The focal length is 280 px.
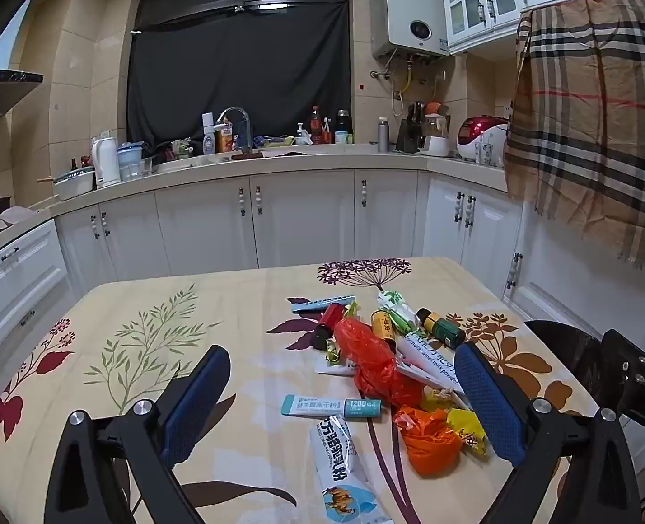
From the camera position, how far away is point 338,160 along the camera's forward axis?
106.9cm

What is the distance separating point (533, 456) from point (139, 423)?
0.334 ft

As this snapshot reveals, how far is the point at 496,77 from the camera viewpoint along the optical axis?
3.562 ft

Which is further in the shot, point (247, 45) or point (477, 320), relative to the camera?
point (247, 45)

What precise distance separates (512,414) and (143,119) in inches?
79.77

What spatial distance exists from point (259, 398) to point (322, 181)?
991mm

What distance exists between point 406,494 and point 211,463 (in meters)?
0.154

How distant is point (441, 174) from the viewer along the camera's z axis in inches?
41.47

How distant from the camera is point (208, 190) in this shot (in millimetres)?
1055

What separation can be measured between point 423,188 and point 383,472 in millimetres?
1202

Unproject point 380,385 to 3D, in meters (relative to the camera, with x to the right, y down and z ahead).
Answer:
(0.048, 0.104, 0.214)

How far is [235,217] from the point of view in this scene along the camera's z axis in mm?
1117

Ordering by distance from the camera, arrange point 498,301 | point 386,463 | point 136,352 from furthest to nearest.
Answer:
point 498,301, point 136,352, point 386,463

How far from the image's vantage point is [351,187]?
1142 mm

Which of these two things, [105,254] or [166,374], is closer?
[166,374]

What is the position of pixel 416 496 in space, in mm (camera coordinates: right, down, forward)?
(65, 170, 138)

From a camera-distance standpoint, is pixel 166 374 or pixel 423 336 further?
pixel 423 336

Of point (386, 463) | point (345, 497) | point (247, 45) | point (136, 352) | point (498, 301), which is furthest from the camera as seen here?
point (247, 45)

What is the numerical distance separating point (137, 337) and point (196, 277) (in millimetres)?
185

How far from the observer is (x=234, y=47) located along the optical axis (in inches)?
50.55

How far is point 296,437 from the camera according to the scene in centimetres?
19.9

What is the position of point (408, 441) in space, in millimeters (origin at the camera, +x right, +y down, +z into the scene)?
(63, 136, 171)

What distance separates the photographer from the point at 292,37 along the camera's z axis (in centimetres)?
131.0
